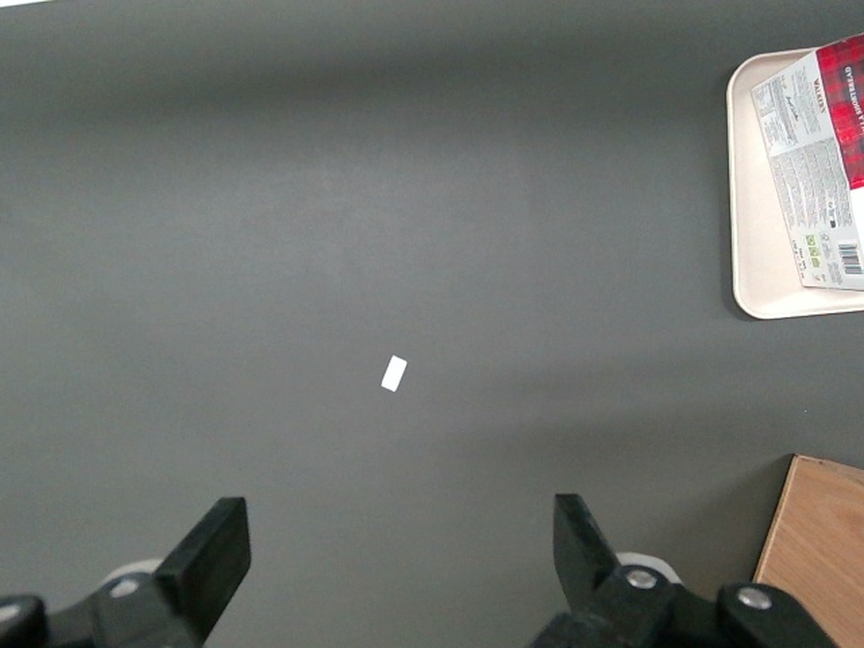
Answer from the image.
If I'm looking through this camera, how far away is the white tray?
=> Its depth is about 21.3 inches.
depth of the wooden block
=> About 20.1 inches.
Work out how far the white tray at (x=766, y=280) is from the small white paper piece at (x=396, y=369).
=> Estimated: 15.7 inches.
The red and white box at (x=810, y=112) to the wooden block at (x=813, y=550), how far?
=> I get 16.2 inches.
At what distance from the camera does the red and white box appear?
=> It's roughly 18.0 inches from the lens.
